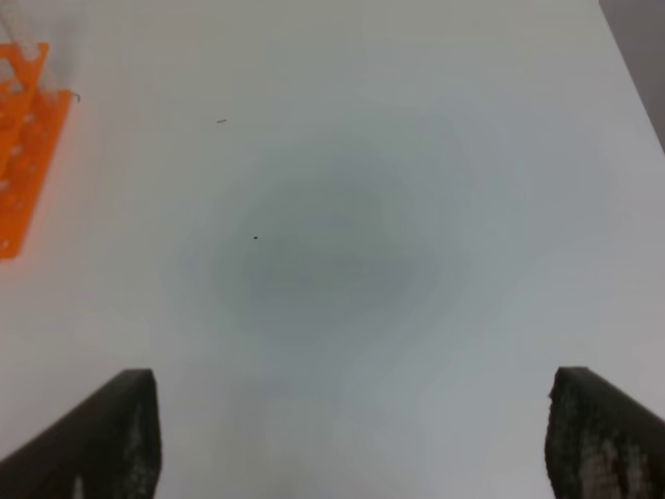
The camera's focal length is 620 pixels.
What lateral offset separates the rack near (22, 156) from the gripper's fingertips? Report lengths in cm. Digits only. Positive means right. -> -22.9
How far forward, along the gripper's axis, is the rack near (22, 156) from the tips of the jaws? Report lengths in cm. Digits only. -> 35.8
